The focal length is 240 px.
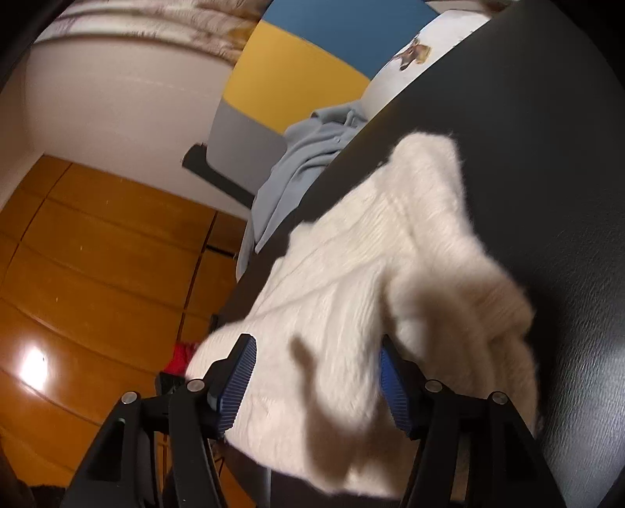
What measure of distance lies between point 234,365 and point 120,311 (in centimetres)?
134.4

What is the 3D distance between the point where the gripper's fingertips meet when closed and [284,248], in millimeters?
319

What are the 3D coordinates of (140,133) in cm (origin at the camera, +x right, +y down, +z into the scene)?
(-100.7, -82.2, 95.2)

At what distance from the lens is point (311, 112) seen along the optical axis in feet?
2.295

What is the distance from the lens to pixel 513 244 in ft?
0.327

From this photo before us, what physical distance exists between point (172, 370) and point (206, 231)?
106.6 centimetres

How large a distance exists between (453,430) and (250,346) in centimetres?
9.3

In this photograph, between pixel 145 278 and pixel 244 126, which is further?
pixel 145 278

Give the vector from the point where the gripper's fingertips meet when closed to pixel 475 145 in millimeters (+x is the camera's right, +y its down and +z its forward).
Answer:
(123, -134, 3)

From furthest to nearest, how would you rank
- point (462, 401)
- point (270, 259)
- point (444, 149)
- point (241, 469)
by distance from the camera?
point (270, 259), point (241, 469), point (444, 149), point (462, 401)

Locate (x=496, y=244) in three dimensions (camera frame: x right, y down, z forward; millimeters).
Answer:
(108, -17, 110)

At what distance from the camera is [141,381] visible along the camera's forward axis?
91.5 cm

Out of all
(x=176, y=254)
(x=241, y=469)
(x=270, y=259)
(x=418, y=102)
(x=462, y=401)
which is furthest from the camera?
(x=176, y=254)

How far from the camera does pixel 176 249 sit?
1.286 meters

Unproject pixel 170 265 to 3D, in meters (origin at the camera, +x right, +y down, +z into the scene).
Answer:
(-0.834, -0.052, 1.233)

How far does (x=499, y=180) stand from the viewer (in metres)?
0.113

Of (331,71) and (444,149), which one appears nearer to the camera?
(444,149)

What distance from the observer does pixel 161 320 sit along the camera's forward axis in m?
1.099

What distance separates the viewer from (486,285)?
10.1 cm

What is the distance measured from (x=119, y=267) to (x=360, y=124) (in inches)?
54.27

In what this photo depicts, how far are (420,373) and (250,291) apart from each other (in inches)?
20.50

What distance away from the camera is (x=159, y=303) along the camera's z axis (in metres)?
1.125

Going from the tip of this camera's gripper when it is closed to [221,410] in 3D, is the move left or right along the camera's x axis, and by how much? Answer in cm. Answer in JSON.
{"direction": "left", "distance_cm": 3.1}

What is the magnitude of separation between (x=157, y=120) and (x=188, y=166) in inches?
14.18

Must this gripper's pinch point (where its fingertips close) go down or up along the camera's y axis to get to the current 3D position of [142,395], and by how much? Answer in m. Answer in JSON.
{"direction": "down", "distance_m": 0.588}

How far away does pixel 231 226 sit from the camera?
1.562 m

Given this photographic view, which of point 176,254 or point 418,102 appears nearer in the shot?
point 418,102
